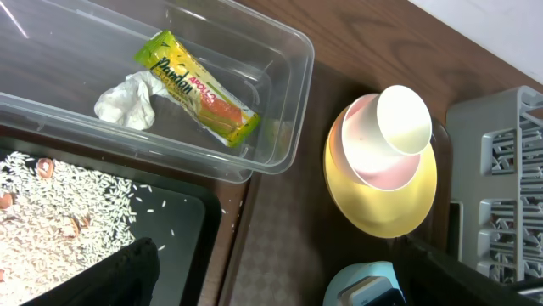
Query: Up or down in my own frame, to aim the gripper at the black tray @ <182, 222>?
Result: down
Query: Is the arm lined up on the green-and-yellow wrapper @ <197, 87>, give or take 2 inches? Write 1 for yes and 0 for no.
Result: 0
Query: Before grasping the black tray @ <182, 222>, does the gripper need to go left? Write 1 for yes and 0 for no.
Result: 1
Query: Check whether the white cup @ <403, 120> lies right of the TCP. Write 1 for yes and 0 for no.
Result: 1
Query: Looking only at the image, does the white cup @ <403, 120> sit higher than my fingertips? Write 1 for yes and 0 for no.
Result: 1
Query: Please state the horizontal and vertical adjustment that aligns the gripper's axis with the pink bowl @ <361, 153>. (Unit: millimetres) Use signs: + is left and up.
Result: -105, -74
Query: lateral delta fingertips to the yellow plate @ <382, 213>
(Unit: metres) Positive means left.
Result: -0.146
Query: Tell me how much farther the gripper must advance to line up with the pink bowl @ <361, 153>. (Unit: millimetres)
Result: 229
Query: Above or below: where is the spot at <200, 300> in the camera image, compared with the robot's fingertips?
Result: below
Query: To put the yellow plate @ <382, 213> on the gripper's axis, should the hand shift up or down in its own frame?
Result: down
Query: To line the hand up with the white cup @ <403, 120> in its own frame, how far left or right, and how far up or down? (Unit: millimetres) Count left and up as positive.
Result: -144, -29
